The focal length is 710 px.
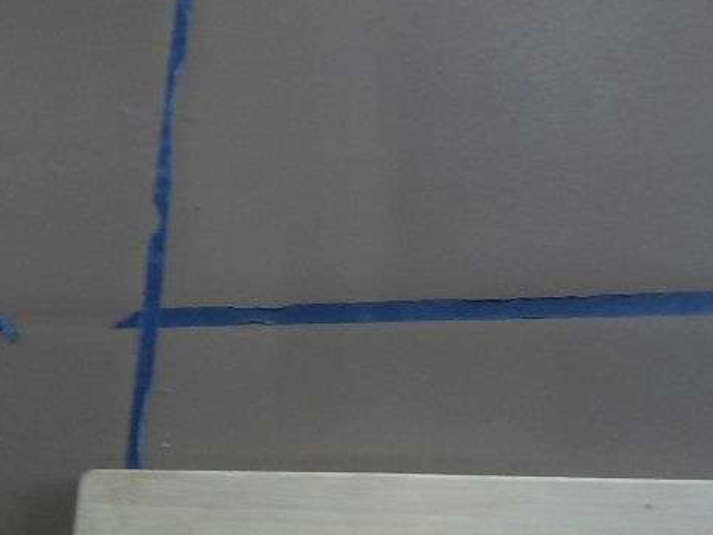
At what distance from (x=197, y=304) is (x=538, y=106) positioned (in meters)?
0.194

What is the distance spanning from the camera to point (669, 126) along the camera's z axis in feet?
1.056

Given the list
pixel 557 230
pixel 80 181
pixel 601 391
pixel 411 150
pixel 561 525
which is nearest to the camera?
pixel 561 525

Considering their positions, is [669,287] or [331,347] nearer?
[669,287]

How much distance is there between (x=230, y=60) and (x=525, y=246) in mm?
190

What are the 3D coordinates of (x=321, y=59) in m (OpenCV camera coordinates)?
(-0.018, -0.109, 0.377)

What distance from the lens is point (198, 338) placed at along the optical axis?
0.356 m

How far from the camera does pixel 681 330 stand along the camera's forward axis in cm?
30.1

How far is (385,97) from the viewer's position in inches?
14.29

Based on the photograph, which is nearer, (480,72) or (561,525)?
(561,525)

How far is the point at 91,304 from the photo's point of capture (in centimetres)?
37.6

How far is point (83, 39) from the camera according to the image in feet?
1.383

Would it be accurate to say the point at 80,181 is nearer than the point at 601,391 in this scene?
No

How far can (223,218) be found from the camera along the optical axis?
369 mm

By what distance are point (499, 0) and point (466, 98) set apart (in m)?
0.054

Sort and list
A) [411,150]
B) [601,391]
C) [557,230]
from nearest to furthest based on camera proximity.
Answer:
[601,391], [557,230], [411,150]

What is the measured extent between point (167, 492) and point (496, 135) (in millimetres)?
228

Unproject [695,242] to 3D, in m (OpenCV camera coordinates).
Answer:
(0.148, -0.011, 0.307)

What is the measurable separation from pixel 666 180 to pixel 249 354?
0.691 ft

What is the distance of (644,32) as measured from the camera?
33.6cm

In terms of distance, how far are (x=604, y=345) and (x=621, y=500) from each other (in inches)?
2.59

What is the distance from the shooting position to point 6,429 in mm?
370

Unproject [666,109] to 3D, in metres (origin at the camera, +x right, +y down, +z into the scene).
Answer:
(0.142, -0.072, 0.324)
